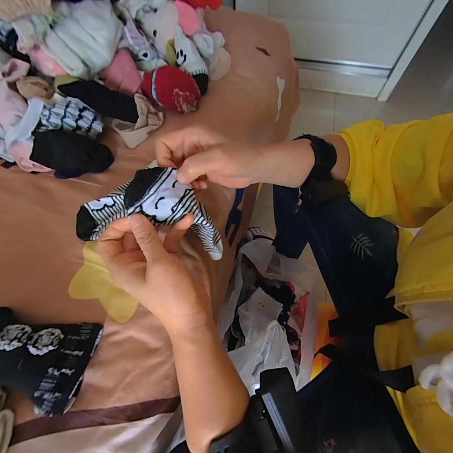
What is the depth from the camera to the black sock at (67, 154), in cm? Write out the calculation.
Edge pixels: (31, 150), (113, 161)
Real size across the view ≈ 13.2 cm
Size in pixels = √((113 - 31)² + (161 - 150)²) = 83 px
Focal length ≈ 210 px
Distance from the camera = focal length · real size / size in pixels = 210 · 13.2 / 83 = 33.4 cm
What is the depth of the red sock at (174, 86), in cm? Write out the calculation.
Edge pixels: (143, 74), (199, 101)
Real size across the view ≈ 11.6 cm
Size in pixels = √((199 - 143)² + (101 - 74)²) = 62 px
Distance from the camera = focal length · real size / size in pixels = 210 · 11.6 / 62 = 39.3 cm
